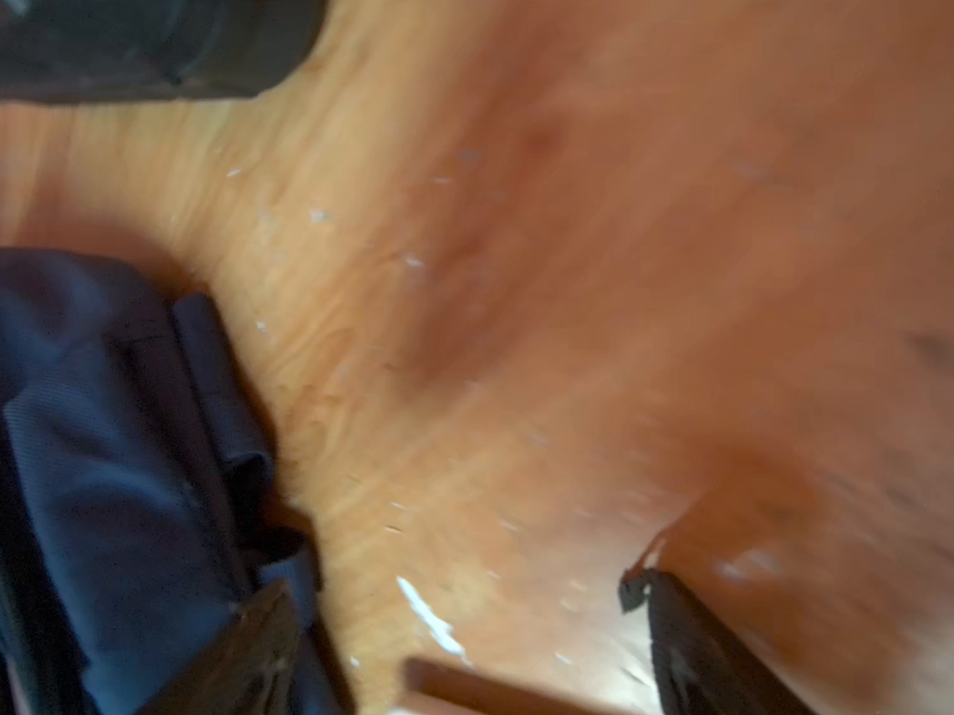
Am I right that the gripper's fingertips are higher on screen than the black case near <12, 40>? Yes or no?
No.
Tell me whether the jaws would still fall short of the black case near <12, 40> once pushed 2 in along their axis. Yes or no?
Yes.
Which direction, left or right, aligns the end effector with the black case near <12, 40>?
From what I can see, left.
